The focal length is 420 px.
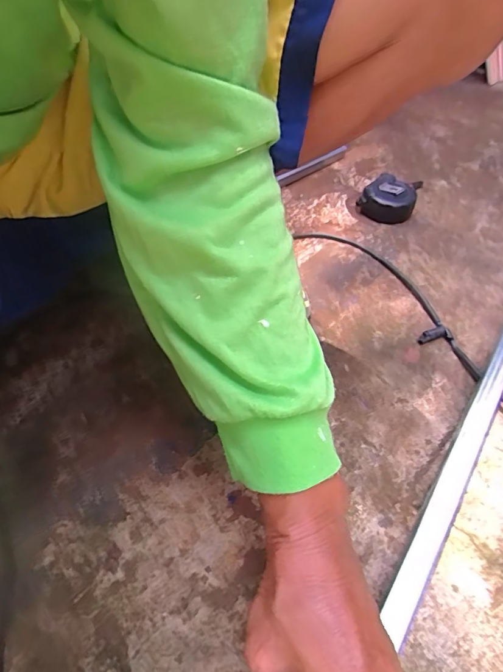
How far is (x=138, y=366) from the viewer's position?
451 mm

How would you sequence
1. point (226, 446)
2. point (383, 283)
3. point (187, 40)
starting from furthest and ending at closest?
point (383, 283) > point (226, 446) > point (187, 40)

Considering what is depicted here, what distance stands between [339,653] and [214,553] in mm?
146

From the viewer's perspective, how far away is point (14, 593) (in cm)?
30.6

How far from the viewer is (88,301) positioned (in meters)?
0.488

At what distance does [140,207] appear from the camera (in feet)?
0.732

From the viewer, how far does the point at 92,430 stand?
0.394 metres

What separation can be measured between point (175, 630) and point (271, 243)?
0.907 ft

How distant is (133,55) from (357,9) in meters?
0.116

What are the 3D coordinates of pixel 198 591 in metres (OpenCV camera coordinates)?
(-0.039, 0.191, 0.313)

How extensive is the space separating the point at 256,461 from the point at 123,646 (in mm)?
179

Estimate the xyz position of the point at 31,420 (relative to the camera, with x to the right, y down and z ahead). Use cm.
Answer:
(-21.0, 8.1, 40.0)

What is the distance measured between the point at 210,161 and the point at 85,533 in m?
0.298

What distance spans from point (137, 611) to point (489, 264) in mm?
580

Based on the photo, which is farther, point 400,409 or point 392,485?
point 400,409

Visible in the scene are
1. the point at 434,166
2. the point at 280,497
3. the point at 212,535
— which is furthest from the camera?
the point at 434,166

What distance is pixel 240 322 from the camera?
9.06 inches

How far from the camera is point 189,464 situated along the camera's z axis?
378 millimetres

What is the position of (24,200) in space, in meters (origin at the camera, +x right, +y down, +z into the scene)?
(-0.160, -0.095, 0.294)

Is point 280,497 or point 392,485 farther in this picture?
point 392,485

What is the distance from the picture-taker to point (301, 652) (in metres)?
0.210

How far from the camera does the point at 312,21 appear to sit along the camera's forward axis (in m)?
0.207
